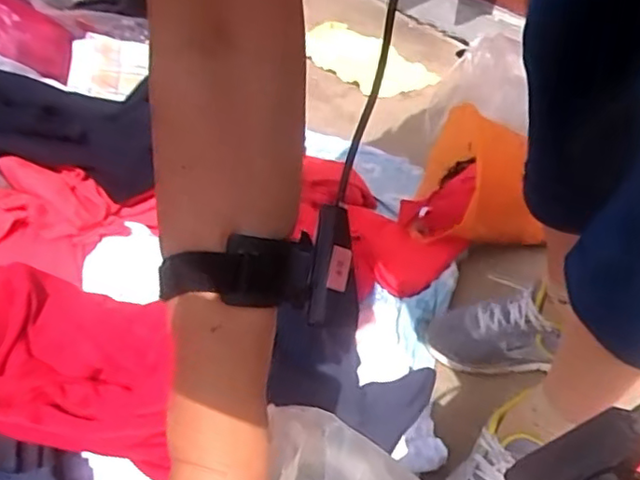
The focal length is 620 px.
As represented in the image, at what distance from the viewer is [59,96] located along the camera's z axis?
3.597 feet

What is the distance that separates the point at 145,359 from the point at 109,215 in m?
0.324

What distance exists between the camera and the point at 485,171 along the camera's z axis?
928 millimetres

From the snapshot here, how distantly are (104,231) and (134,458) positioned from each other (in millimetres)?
365

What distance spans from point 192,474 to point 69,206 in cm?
65.4

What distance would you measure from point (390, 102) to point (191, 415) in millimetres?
1286

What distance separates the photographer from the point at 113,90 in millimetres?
1274

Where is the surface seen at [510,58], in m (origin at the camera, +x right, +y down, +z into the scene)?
(0.350, -0.335, 1.152)

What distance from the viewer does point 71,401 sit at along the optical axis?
2.014ft

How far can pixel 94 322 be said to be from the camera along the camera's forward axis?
28.22 inches

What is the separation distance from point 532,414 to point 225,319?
433mm

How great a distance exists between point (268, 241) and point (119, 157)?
790 mm

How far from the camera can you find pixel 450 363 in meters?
0.827

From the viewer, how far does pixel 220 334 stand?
30.6cm

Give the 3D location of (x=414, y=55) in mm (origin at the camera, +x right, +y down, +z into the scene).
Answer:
(284, -555, 1871)

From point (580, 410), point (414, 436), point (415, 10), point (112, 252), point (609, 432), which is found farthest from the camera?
point (415, 10)

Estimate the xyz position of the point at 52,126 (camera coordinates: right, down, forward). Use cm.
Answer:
(-43.7, -18.6, 99.5)

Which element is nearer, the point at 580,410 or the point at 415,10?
the point at 580,410

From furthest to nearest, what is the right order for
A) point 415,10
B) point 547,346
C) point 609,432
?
point 415,10 > point 547,346 > point 609,432

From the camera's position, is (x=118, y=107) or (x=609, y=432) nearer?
(x=609, y=432)

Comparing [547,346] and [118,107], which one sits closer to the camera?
[547,346]

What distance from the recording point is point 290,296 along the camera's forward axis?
0.341m

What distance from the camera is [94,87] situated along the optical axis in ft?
4.104
